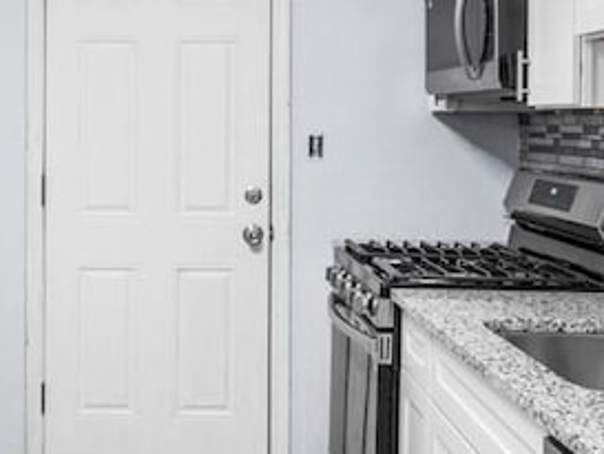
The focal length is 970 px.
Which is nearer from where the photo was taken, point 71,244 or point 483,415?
point 483,415

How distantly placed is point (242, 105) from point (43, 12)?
2.64 ft

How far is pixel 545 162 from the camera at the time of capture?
11.5ft

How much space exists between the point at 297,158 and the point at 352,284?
0.79 m

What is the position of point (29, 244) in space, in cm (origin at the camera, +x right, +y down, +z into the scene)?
(-99, 7, 347)

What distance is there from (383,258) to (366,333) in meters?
0.36

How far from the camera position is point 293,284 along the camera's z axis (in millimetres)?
3637

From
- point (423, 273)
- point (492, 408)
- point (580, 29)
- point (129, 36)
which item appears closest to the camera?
point (492, 408)

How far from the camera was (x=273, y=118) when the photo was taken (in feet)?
11.7

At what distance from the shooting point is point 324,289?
3665mm

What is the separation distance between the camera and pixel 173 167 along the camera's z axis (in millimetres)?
3551

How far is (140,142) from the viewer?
3.52m

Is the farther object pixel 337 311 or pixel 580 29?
pixel 337 311

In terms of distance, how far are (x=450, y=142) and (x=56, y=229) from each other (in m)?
1.48

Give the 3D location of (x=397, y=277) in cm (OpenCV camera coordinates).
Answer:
(24, 13, 266)

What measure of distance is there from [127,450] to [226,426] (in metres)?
0.38

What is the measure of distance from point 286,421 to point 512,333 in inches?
61.9

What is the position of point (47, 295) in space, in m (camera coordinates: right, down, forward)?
(-0.94, 0.25, 3.53)

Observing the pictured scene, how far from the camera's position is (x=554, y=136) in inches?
135

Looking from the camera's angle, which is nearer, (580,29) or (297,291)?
(580,29)

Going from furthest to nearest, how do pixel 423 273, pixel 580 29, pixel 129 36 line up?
1. pixel 129 36
2. pixel 423 273
3. pixel 580 29

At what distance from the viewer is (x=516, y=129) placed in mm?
3714

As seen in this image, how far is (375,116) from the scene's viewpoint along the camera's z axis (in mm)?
3628
